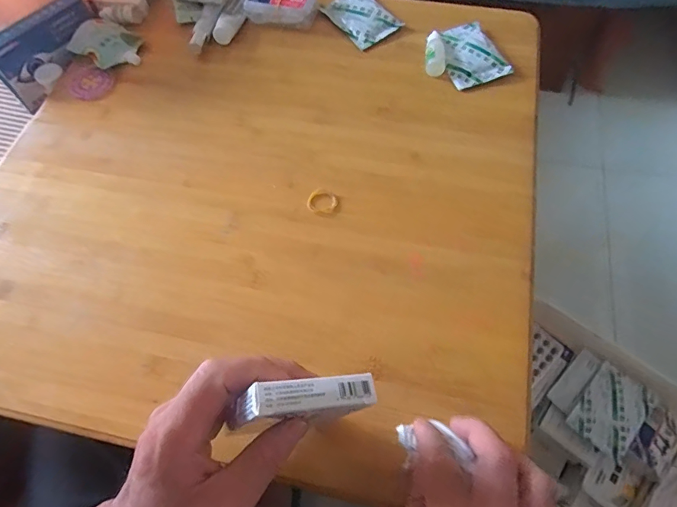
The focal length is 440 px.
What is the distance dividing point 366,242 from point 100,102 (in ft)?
1.193

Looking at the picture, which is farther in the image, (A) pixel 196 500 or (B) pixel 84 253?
(B) pixel 84 253

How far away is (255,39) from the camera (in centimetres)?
55.5

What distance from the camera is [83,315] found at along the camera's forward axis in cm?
39.8

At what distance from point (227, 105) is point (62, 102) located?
19.6cm

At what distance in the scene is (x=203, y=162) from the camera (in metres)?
0.475

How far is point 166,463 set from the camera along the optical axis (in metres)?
0.236

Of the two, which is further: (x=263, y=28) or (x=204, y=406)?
(x=263, y=28)

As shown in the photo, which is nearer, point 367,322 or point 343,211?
point 367,322

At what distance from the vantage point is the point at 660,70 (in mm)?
1185

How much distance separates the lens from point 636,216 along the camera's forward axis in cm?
114.2

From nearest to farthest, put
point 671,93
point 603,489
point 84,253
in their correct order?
point 84,253
point 603,489
point 671,93

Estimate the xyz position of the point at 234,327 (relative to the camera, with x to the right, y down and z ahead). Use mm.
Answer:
(-91, 65, 384)

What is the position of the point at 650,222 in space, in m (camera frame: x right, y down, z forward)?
(0.805, -0.081, 1.111)

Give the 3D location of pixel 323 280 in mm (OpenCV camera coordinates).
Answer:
(-14, 25, 398)

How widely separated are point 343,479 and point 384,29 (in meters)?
0.509

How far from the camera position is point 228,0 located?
581 millimetres

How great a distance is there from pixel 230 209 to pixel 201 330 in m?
0.128

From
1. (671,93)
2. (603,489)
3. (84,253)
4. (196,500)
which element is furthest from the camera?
(671,93)

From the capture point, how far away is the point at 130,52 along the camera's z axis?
1.798ft

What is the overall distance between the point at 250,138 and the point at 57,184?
0.207 meters

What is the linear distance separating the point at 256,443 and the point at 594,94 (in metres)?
1.353

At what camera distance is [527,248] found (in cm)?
40.9
